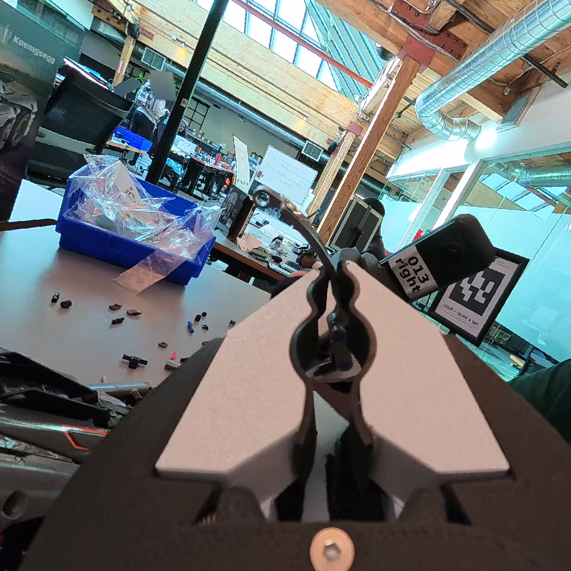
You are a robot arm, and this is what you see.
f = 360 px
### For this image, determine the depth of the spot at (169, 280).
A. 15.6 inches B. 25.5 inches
B

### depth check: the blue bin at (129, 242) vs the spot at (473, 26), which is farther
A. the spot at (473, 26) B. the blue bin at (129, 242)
A

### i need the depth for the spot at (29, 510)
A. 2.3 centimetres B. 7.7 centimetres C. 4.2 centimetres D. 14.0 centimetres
D

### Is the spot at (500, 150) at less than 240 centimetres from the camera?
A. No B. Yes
A

